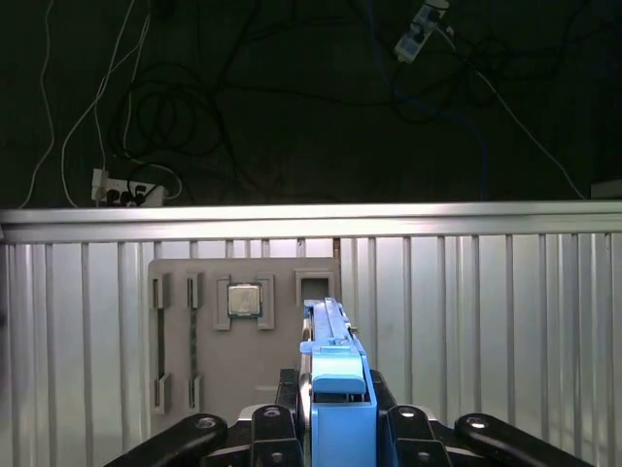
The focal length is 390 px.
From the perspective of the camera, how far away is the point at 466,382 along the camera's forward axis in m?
0.438

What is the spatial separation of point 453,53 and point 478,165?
385 millimetres

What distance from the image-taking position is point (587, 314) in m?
0.445

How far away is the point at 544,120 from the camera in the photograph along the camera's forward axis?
130.5 centimetres

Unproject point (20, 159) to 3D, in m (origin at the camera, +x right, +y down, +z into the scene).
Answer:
(-0.953, -0.261, 1.248)

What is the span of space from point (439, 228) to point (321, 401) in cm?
34.9

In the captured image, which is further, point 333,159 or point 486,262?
point 333,159

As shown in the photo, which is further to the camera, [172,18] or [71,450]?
[172,18]

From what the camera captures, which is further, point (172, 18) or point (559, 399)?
point (172, 18)

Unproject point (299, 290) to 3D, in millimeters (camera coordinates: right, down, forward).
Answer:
(-12, 53, 397)

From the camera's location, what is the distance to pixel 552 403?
442 millimetres

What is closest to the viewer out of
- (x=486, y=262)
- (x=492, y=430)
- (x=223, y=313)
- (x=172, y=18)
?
(x=492, y=430)

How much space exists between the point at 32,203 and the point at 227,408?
119.7 centimetres

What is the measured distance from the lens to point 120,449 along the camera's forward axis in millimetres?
425

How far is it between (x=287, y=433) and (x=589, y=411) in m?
0.501

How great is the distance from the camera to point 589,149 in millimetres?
1314

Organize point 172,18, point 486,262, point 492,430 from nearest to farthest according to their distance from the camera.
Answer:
point 492,430 → point 486,262 → point 172,18

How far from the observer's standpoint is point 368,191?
1281 mm

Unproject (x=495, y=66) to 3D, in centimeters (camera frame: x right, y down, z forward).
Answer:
(62.4, -58.3, 129.1)

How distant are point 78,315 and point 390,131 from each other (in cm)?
110.0

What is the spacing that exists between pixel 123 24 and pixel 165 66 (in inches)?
7.79

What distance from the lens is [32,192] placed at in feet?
4.082

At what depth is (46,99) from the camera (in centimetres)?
125.4
